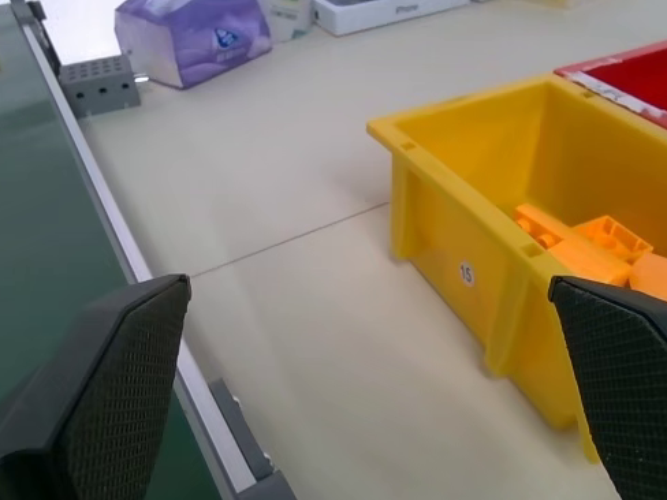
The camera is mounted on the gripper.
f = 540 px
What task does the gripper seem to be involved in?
Picking or placing orange toy blocks
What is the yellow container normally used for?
Holding or storing small items
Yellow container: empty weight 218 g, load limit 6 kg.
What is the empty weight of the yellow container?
218 g
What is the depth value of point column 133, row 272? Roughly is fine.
20cm
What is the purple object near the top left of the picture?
A soft plastic-wrapped package
